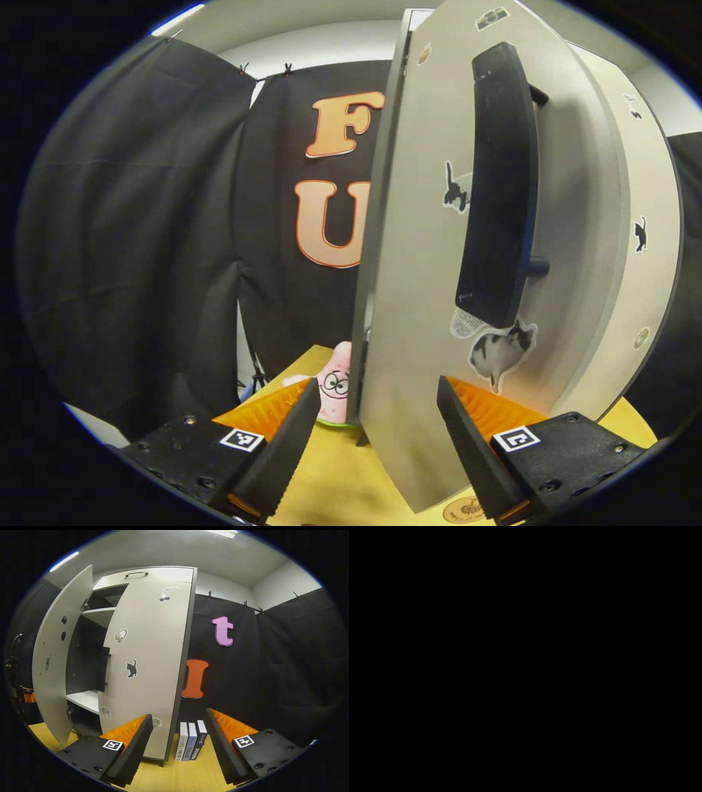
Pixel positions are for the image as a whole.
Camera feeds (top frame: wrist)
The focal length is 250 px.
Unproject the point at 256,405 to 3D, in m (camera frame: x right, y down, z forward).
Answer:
(-0.050, 0.082, 0.100)

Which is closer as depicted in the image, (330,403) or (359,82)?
(330,403)

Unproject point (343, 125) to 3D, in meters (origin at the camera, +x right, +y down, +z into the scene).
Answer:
(-0.040, -0.529, 0.719)

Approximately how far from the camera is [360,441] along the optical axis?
1.188ft

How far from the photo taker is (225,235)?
784mm

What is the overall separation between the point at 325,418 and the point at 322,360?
1.118 feet

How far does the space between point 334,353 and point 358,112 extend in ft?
2.703

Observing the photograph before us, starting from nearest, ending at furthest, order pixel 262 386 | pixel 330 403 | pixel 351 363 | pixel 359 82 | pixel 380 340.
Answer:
1. pixel 380 340
2. pixel 351 363
3. pixel 330 403
4. pixel 359 82
5. pixel 262 386

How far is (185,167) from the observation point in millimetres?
610

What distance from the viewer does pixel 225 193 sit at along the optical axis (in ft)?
2.530

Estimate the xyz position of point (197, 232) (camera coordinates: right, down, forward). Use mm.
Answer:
(-504, -113, 688)

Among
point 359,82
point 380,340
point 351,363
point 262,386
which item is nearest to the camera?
point 380,340

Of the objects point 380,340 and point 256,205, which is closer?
point 380,340

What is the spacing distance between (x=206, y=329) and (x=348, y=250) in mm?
573

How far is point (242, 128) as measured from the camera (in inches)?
31.07

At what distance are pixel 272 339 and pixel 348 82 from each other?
3.828ft

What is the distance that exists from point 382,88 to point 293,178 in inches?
19.60

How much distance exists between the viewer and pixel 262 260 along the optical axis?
84.5cm

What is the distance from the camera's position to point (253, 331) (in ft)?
2.819

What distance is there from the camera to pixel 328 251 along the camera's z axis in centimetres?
78.5

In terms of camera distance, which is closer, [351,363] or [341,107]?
[351,363]

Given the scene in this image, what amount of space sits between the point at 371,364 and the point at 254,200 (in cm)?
75.8

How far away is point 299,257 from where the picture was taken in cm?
82.7
